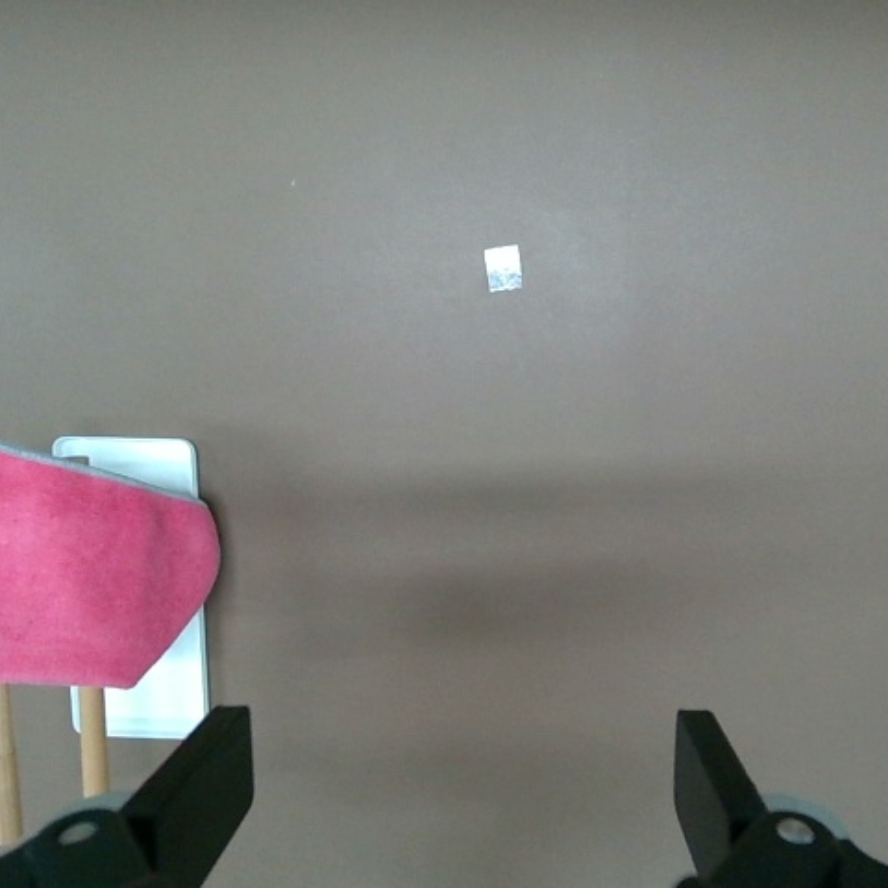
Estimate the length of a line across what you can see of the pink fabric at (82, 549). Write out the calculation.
Actual size ≈ 13.5 cm
Endpoints: (77, 683), (86, 467)
Apparent size = sqrt((86 - 77)^2 + (683 - 467)^2) = 216 px
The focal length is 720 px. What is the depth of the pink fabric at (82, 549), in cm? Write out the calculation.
Distance from the camera = focal length * actual size / apparent size = 720 * 13.5 / 216 = 45.0 cm
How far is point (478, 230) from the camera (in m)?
0.513
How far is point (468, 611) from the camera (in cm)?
55.3
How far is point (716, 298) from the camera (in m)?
0.515
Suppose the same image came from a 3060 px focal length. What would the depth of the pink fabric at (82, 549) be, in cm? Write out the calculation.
Distance from the camera = focal length * actual size / apparent size = 3060 * 13.5 / 216 = 191.2 cm
